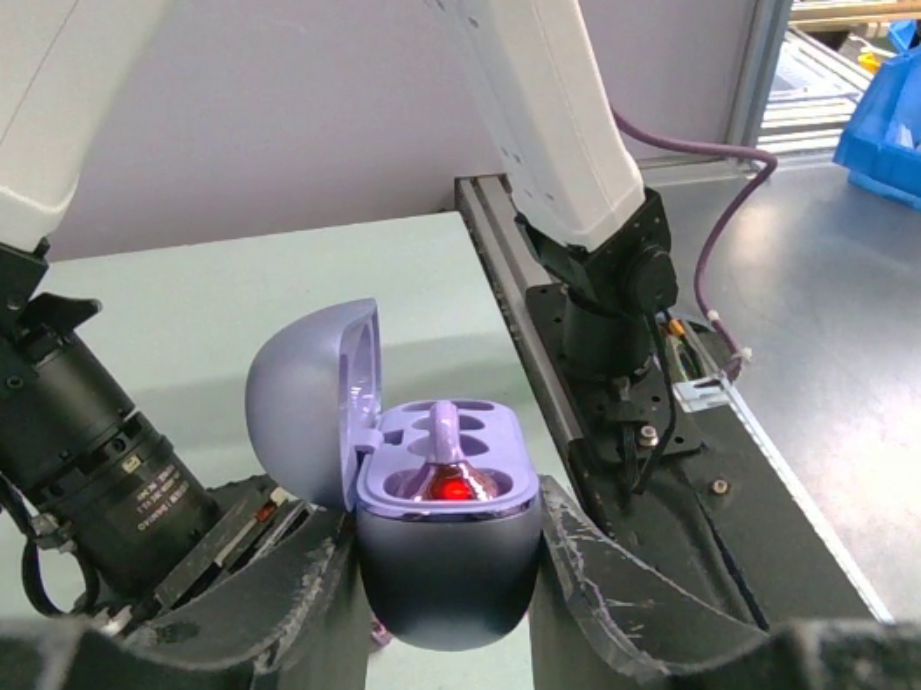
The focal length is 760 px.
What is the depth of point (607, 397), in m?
0.51
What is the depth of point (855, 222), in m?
0.70
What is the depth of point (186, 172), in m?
0.70
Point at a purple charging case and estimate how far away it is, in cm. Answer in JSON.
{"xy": [446, 552], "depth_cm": 10.2}
